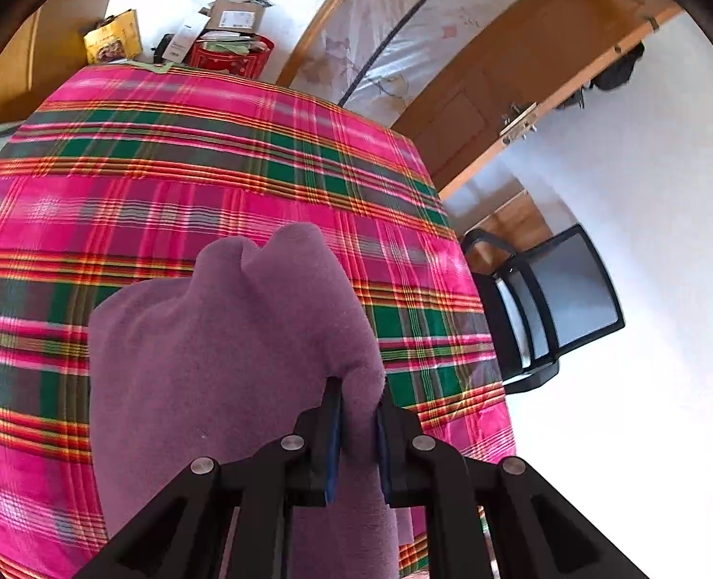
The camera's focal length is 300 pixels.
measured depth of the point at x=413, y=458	7.1 cm.
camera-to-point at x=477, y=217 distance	136.4 cm.
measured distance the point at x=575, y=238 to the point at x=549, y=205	23.4 cm.
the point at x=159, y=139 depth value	26.7 cm.
